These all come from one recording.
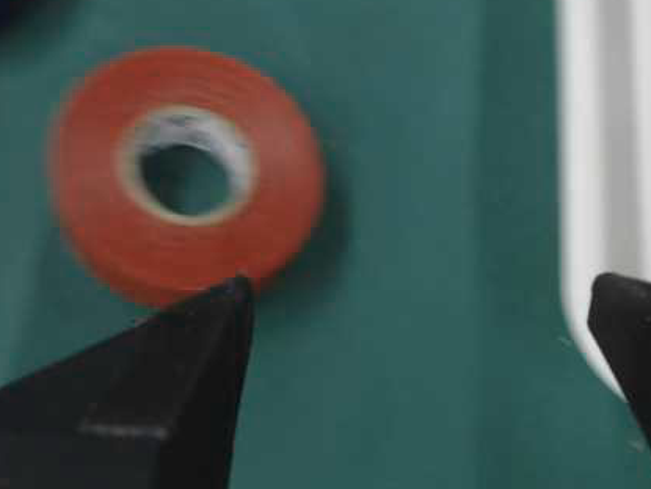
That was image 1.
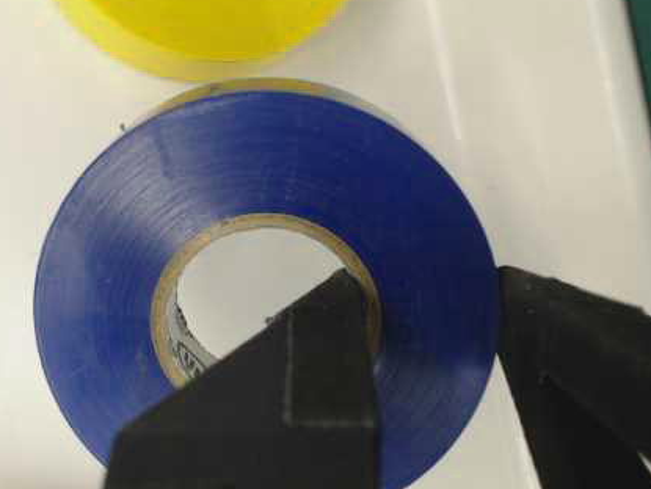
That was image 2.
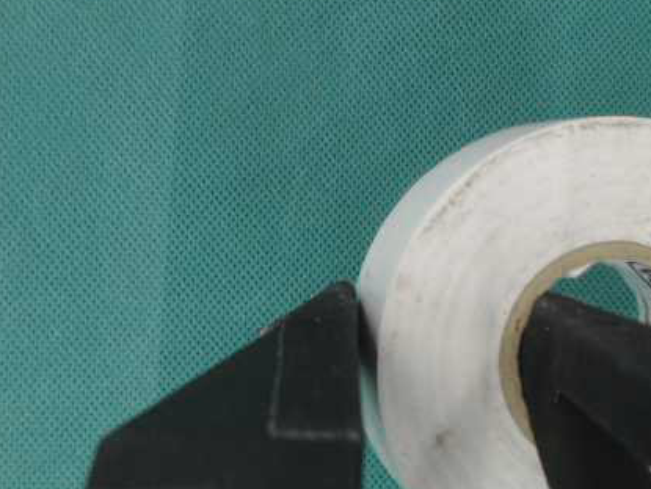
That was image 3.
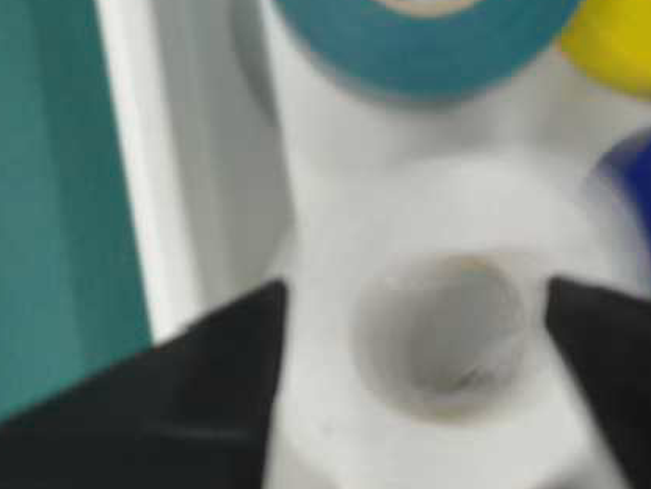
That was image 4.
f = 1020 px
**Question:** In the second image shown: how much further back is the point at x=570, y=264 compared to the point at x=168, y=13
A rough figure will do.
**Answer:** Depth difference is 0.05 m.

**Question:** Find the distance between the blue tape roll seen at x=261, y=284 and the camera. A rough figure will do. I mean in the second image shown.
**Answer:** It's 0.24 m away.

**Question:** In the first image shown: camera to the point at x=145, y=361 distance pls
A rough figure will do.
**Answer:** Around 0.11 m.

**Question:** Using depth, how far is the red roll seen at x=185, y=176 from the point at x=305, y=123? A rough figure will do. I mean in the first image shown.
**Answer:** It's about 0.04 m.

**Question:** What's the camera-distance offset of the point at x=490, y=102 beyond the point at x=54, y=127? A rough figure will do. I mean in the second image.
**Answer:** Roughly 0.04 m farther from the camera.

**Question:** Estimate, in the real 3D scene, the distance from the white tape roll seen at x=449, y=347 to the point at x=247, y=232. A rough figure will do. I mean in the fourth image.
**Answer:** The distance is about 0.05 m.

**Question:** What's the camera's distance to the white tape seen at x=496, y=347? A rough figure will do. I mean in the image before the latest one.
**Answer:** Its depth is about 0.16 m.

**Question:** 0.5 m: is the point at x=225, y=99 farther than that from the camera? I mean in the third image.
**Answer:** no

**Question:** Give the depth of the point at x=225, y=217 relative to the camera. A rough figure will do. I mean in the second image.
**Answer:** It's about 0.15 m away.

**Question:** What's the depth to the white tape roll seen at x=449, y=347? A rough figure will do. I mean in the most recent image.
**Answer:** 0.24 m from the camera.

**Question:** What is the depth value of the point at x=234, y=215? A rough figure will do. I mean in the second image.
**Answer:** Close to 0.16 m.

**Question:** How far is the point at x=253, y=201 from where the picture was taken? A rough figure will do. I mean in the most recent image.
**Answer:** About 0.24 m.

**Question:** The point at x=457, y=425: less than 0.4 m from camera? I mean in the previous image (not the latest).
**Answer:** yes

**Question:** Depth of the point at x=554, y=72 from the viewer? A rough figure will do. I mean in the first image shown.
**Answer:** 0.34 m or so.

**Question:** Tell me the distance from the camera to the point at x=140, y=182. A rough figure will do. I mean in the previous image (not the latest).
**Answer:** It's about 0.21 m away.

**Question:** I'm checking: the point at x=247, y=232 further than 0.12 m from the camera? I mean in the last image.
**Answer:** yes

